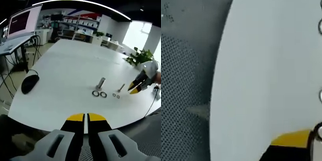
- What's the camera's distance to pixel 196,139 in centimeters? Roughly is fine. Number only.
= 24
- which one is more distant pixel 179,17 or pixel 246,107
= pixel 179,17
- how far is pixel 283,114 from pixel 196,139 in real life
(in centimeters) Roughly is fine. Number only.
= 14
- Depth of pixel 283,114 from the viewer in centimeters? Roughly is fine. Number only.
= 18
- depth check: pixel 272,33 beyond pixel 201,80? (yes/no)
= No.
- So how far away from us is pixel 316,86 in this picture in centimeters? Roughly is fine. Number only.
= 17
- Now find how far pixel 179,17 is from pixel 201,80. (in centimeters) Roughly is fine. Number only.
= 10
